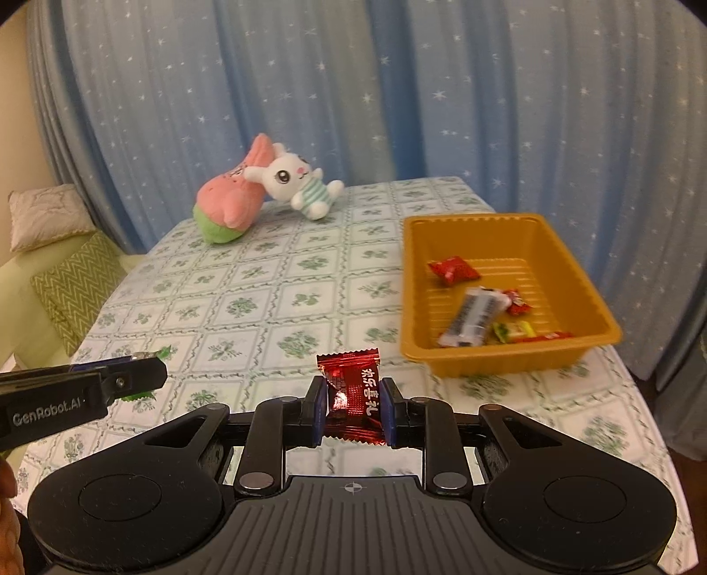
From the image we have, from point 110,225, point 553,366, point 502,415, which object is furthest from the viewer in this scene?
point 110,225

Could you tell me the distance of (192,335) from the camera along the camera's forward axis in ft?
1.419

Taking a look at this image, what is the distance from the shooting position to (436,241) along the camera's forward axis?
465 mm

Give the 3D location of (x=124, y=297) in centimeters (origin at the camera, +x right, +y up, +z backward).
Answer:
(-46.1, 1.8, -55.6)

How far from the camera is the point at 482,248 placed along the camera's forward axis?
1.497ft

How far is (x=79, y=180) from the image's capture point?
1060 millimetres

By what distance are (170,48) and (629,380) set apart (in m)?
1.317

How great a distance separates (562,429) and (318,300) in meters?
0.335

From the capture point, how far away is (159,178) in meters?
1.044

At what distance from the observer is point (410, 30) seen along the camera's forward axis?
600 mm

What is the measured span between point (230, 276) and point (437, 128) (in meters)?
0.626

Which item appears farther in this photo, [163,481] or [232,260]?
[232,260]

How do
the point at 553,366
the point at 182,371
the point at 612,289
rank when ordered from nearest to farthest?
the point at 553,366
the point at 182,371
the point at 612,289

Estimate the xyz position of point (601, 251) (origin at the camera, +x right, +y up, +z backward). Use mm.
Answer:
(761, 168, -793)

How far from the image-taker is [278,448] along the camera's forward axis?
69 mm

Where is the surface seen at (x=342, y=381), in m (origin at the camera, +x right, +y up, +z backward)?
(-0.004, -0.033, -0.142)

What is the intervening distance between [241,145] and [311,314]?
0.783m

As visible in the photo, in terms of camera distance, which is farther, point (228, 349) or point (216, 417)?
point (228, 349)

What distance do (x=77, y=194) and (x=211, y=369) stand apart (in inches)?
56.01

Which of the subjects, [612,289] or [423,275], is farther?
[612,289]

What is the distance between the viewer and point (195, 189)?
39.99 inches

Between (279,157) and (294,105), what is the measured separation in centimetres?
30.0

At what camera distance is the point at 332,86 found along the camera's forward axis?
0.737 metres
